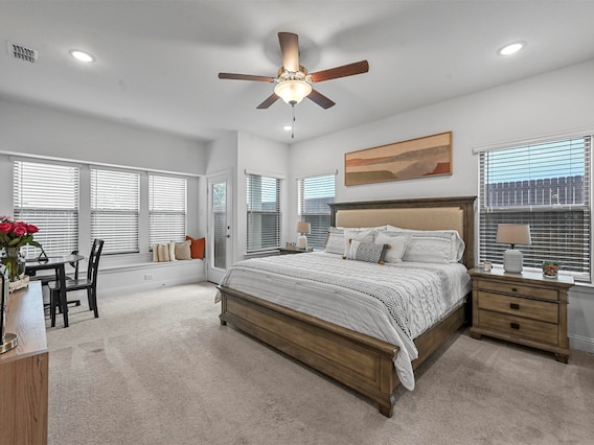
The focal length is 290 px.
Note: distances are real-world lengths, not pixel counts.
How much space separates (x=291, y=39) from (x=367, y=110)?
223 cm

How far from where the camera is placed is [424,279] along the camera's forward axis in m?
2.59

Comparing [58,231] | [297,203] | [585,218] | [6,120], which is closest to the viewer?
[585,218]

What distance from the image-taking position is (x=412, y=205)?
13.5 feet

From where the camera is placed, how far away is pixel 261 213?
552 centimetres

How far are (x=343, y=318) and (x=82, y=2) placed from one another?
3.01 metres

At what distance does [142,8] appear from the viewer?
6.88 feet

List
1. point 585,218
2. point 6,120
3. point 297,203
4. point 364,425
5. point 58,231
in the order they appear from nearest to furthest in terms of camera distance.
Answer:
point 364,425
point 585,218
point 6,120
point 58,231
point 297,203

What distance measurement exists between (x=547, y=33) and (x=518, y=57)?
35 cm

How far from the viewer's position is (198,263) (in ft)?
18.9

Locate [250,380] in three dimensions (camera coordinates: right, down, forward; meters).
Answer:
(-0.37, 1.26, 2.28)

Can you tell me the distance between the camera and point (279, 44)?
2.42 metres

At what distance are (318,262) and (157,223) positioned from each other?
3.64 m

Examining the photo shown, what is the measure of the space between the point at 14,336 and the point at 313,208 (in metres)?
4.76

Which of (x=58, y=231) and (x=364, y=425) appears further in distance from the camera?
(x=58, y=231)

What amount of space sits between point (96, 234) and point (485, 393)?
5482mm

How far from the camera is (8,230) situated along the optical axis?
1.95 meters

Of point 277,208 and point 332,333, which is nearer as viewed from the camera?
point 332,333

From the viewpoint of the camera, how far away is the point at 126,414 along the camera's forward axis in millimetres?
1857

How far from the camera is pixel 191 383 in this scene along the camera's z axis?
2.21 meters

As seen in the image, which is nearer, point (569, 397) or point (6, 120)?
point (569, 397)

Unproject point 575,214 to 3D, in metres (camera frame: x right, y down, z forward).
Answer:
(2.83, -0.08, 3.08)

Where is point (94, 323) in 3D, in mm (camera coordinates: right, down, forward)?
(-2481, 1235, 3415)
